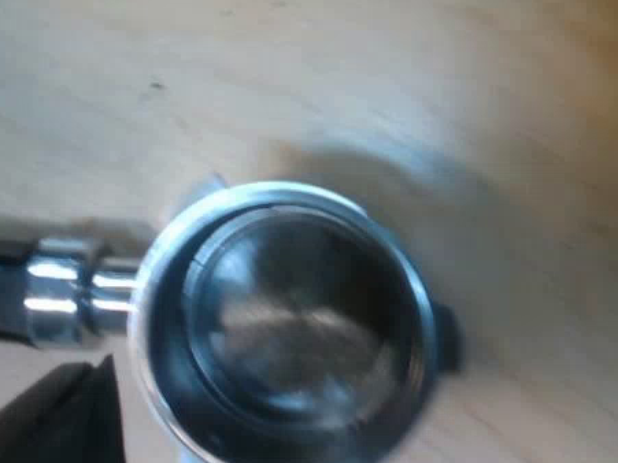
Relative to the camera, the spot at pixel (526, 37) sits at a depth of 0.173 m.
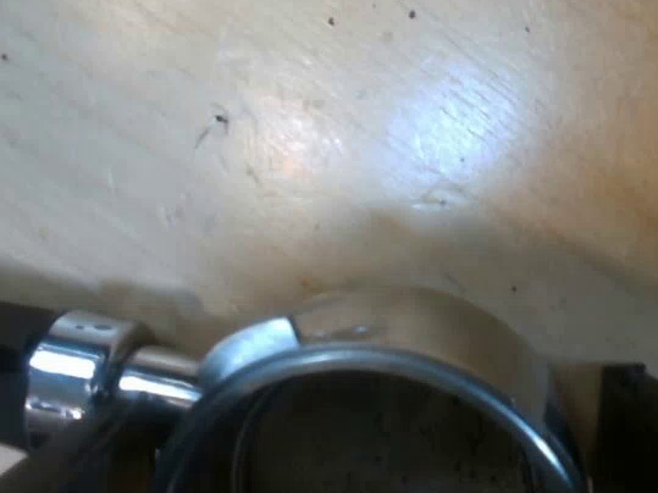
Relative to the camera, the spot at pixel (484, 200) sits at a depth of 0.106 m.
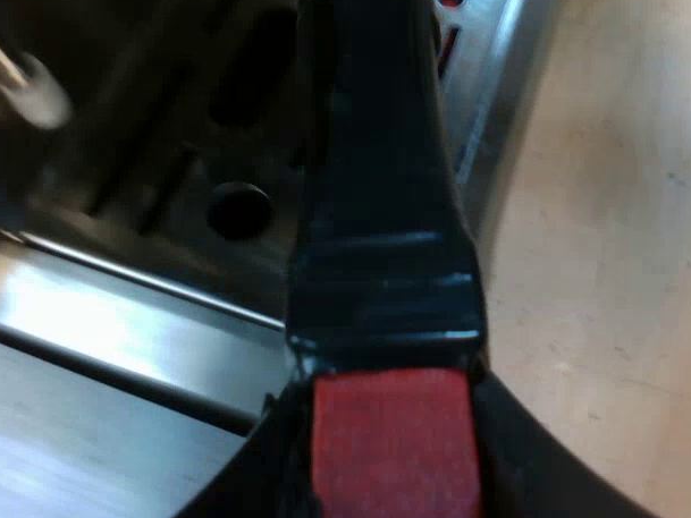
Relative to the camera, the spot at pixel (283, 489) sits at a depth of 0.087 m.
